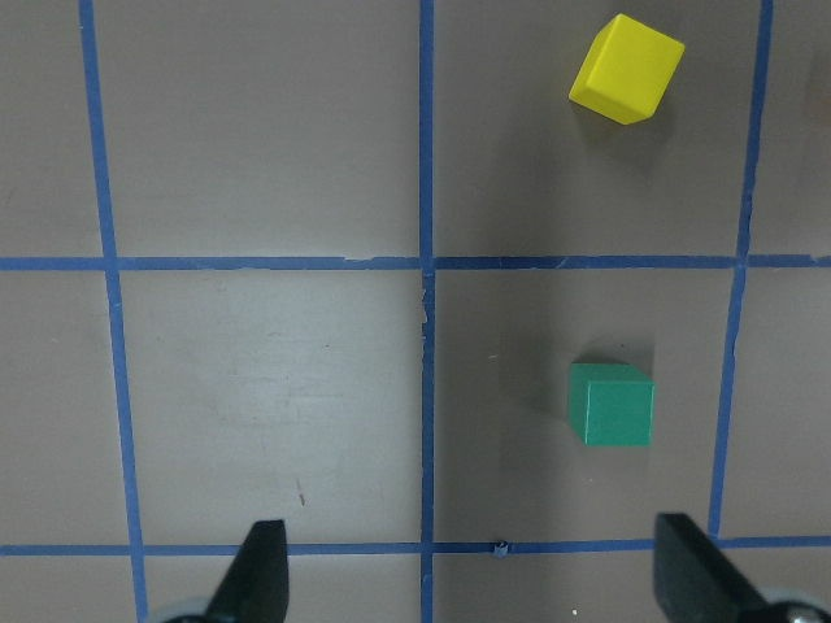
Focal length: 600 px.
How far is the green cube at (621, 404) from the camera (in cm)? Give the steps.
Actual size ~ 6.1 cm
Opposite edges: (569, 404), (652, 404)
Size in pixels = 652 - 569 = 83 px
Depth = focal length * actual size / size in pixels = 600 * 6.1 / 83 = 44.1 cm
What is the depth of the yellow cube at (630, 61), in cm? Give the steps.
Actual size ~ 6.2 cm
Opposite edges: (605, 116), (647, 27)
Size in pixels = sqrt((647 - 605)**2 + (116 - 27)**2) = 98 px
Depth = focal length * actual size / size in pixels = 600 * 6.2 / 98 = 38.0 cm
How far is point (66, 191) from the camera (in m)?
0.443
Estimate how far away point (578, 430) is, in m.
0.450
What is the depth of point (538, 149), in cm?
44.4
